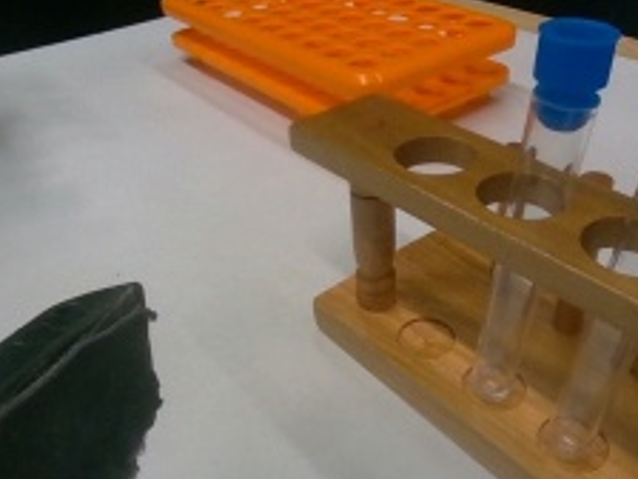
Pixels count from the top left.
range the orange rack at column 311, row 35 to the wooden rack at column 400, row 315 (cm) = 21.9
